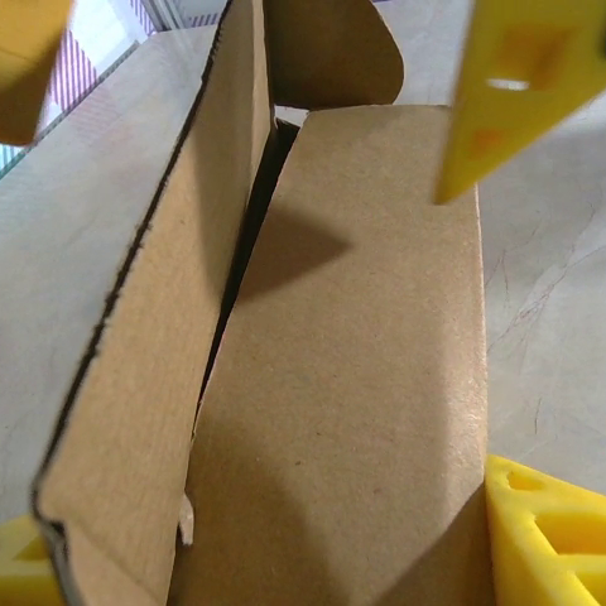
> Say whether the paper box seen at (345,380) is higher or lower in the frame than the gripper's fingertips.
The paper box seen at (345,380) is higher in the frame.
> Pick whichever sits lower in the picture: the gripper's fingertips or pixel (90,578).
In the picture, pixel (90,578) appears lower than the gripper's fingertips.
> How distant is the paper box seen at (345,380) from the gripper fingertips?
Around 1.0 inches, I'd say.
